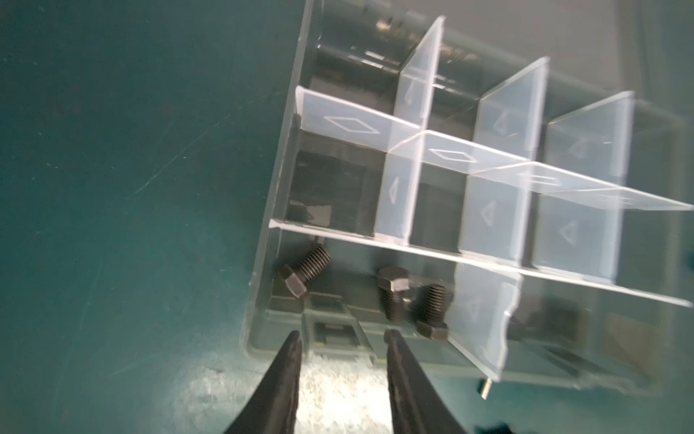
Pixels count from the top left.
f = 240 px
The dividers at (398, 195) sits 15 cm from the camera.
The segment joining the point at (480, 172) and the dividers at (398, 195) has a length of 8 cm.
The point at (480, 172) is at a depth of 18 cm.
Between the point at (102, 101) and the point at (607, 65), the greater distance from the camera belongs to the point at (607, 65).
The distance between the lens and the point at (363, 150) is 19 cm.
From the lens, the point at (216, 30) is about 17 cm away.
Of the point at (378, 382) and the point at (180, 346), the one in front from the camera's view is the point at (180, 346).
